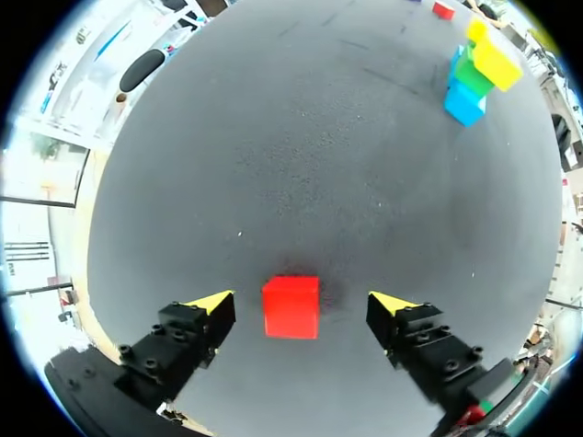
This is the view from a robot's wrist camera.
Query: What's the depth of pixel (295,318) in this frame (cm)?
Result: 9.6
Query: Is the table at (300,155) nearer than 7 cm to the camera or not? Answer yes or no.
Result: No
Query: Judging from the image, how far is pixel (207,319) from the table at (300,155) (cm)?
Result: 11.6
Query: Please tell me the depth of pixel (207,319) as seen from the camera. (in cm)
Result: 7.6
